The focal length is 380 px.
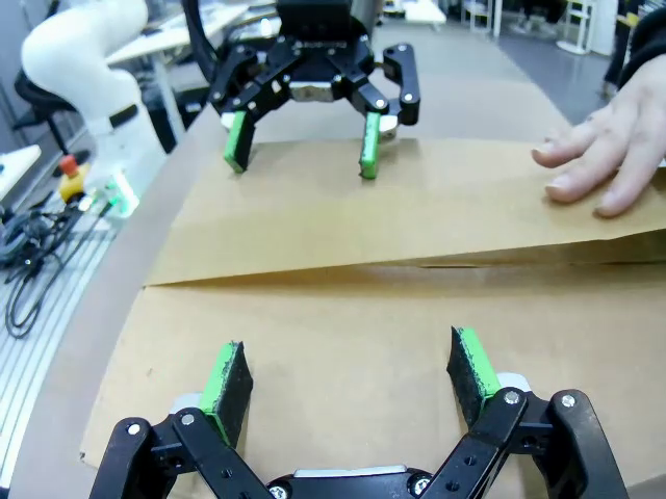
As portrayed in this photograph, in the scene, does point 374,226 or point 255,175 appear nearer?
point 374,226

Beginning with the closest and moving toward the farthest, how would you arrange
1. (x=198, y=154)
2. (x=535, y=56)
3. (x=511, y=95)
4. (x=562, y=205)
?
(x=562, y=205) < (x=198, y=154) < (x=511, y=95) < (x=535, y=56)

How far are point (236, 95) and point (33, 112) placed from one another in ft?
8.839

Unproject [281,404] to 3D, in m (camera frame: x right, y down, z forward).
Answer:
(-0.020, 0.055, 0.136)

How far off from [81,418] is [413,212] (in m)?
0.301

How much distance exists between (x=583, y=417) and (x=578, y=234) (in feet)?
0.468

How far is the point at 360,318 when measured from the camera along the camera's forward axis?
0.160 meters

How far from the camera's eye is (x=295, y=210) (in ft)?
0.740

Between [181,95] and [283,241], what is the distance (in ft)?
5.726

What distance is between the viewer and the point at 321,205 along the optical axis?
0.740 ft

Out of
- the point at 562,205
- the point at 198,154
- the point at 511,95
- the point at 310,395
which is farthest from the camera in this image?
the point at 511,95

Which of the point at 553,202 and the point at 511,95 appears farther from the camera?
the point at 511,95

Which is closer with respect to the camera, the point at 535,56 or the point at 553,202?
the point at 553,202

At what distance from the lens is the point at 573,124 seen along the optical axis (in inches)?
79.87

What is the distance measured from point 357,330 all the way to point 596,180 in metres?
0.169

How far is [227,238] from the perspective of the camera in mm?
219

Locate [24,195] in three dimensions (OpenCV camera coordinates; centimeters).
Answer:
(-238.1, -48.8, 221.2)

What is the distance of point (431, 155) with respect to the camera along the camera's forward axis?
0.818ft

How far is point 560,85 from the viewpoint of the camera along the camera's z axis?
2439mm

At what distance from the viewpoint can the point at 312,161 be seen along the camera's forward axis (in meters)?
0.257

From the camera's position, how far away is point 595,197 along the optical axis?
200 mm

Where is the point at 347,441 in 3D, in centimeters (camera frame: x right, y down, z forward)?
(0.5, 6.5, 12.4)

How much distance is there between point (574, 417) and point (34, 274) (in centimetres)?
79.2
